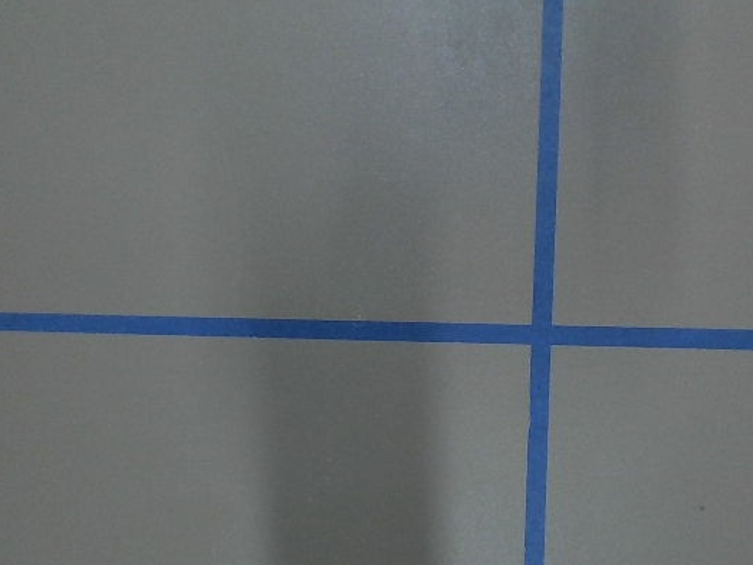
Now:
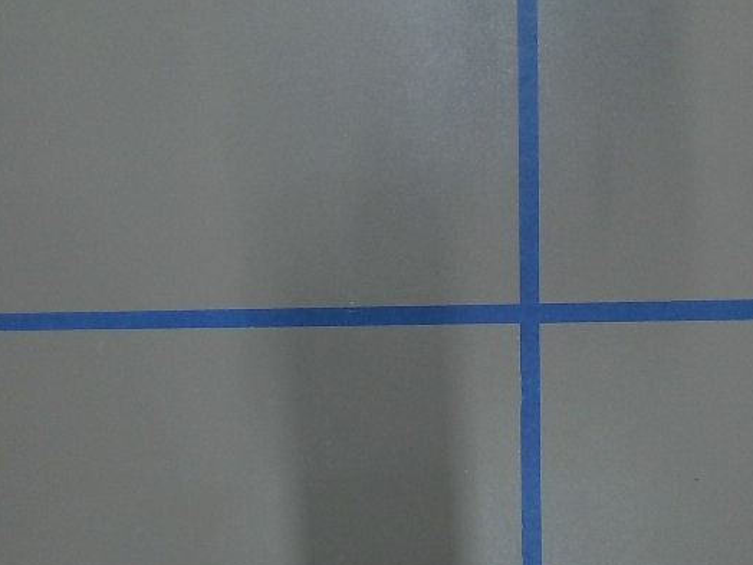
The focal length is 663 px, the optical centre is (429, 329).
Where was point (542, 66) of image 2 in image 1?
[564, 83]
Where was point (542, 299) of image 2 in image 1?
[555, 321]
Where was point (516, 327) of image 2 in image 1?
[527, 348]
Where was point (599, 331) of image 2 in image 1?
[611, 356]
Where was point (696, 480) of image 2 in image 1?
[701, 509]
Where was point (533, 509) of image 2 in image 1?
[537, 533]
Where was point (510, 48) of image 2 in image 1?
[533, 62]
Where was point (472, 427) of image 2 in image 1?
[478, 448]
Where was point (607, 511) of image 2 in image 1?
[611, 537]
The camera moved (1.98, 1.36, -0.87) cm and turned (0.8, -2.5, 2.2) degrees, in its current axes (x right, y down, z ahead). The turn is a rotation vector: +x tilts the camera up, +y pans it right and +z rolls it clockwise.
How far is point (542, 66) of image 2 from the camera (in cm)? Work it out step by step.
Match in image 1: (564, 83)
Lens distortion: small
With the camera's turn undone = (564, 83) rotated by (-0.8, 2.5, -2.2) degrees = (584, 86)
Parallax in x = 584 − 542 = 42 px
Pixels from centre = 584 − 429 = 155 px
Depth = (focal length × move right − pixels from centre × move ahead) / parallax = (663 × 1.98 − 155 × (-0.87)) / 42 = (1312.74 − (-134.85)) / 42 = 1447.59 / 42 = 34.5 cm
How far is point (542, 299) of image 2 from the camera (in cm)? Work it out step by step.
Match in image 1: (555, 321)
Lens distortion: small
With the camera's turn undone = (555, 321) rotated by (-0.8, 2.5, -2.2) degrees = (585, 325)
Parallax in x = 585 − 542 = 43 px
Pixels from centre = 585 − 429 = 156 px
Depth = (focal length × move right − pixels from centre × move ahead) / parallax = (663 × 1.98 − 156 × (-0.87)) / 43 = (1312.74 − (-135.72)) / 43 = 1448.46 / 43 = 33.7 cm
